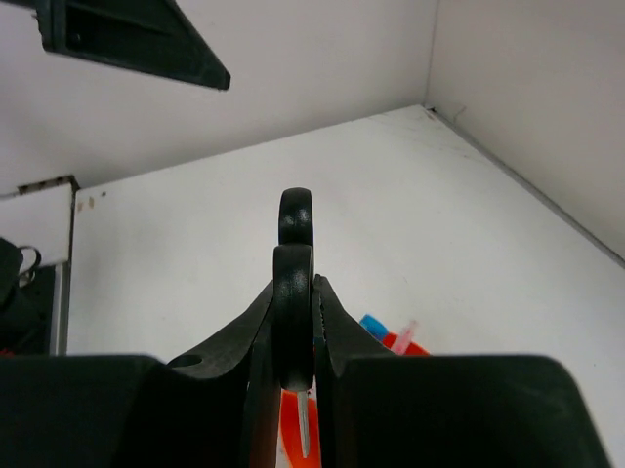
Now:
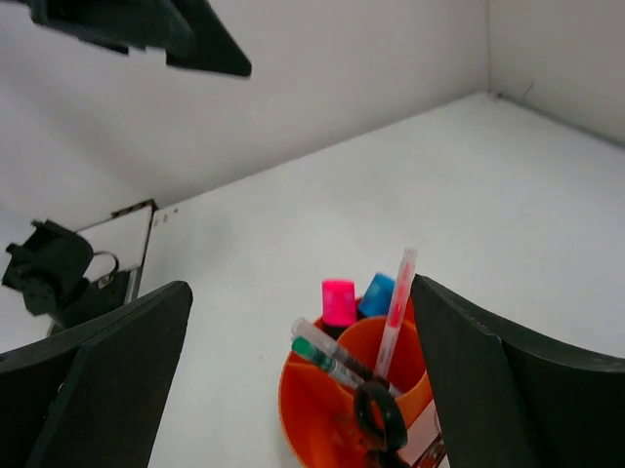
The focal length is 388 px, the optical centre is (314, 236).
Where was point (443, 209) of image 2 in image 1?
[385, 228]
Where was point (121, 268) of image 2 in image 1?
[44, 262]
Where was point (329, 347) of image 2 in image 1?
moved
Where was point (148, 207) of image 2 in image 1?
[67, 185]
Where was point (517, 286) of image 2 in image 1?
[446, 313]
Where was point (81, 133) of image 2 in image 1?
out of view
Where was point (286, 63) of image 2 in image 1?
[237, 49]
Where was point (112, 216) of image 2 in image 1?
[19, 191]
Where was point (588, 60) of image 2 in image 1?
[513, 104]
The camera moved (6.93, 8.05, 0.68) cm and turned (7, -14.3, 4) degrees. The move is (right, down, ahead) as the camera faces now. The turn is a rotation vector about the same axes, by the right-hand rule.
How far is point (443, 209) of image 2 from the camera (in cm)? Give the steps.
In image 1: (385, 228)
Lens distortion: small
Without the rotation = (385, 228) rotated by (-7, 14.3, -4) degrees = (494, 268)
Parallax in y = 268 − 209 = 59 px
Pixels from centre = 268 − 236 = 32 px
Depth = (focal length × move down − pixels from centre × move ahead) / parallax = (388 × 8.05 − 32 × 0.68) / 59 = (3123.4 − 21.76) / 59 = 3101.64 / 59 = 52.6 cm
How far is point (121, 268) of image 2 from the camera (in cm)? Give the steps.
In image 1: (44, 262)
Lens distortion: small
Without the rotation = (44, 262) rotated by (-7, 14.3, -4) degrees = (169, 318)
Parallax in y = 318 − 268 = 50 px
Pixels from centre = 318 − 236 = 82 px
Depth = (focal length × move down − pixels from centre × move ahead) / parallax = (388 × 8.05 − 82 × 0.68) / 50 = (3123.4 − 55.76) / 50 = 3067.64 / 50 = 61.4 cm
